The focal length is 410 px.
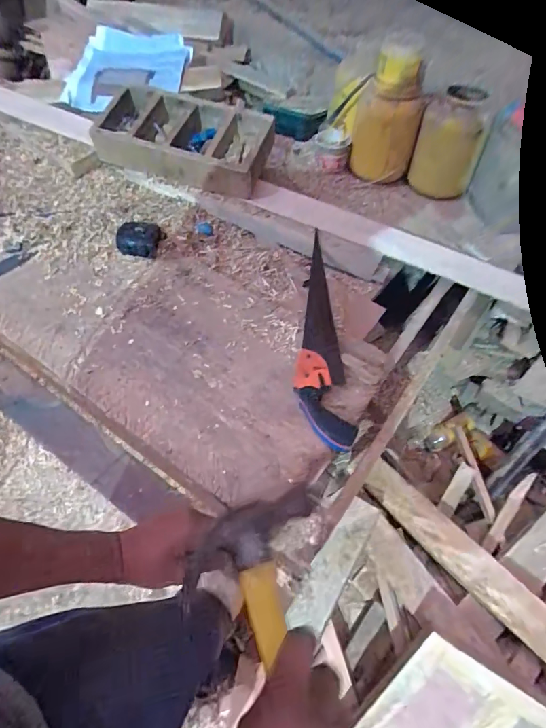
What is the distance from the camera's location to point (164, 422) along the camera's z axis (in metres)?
0.625

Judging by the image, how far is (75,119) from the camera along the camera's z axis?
102.8 cm

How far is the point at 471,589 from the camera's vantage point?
826mm

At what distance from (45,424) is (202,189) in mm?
680

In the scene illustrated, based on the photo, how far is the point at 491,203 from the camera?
97.8cm

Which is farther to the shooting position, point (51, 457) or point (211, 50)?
point (51, 457)

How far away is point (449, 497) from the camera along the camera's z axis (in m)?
0.956

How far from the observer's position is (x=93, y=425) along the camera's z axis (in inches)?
40.62

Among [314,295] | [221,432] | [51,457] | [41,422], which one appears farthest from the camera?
[51,457]

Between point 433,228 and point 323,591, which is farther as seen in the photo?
point 433,228

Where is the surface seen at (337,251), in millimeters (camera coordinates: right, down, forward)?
(135, -237, 875)

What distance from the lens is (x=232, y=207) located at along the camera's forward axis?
0.922 meters

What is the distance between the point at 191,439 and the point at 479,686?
63.4 cm

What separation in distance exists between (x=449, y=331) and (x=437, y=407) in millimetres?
462

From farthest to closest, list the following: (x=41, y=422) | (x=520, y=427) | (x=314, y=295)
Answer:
(x=520, y=427) > (x=41, y=422) > (x=314, y=295)

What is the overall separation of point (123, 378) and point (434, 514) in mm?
701

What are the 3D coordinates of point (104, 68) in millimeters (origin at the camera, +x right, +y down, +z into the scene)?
(-451, -788, 1108)

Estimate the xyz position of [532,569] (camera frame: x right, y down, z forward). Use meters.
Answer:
(0.537, 0.426, 0.860)

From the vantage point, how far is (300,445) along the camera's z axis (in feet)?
1.979

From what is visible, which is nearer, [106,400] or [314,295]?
[106,400]

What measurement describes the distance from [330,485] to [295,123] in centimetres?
103.3

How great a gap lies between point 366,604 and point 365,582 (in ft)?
0.144

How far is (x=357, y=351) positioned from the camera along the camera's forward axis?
2.405 ft
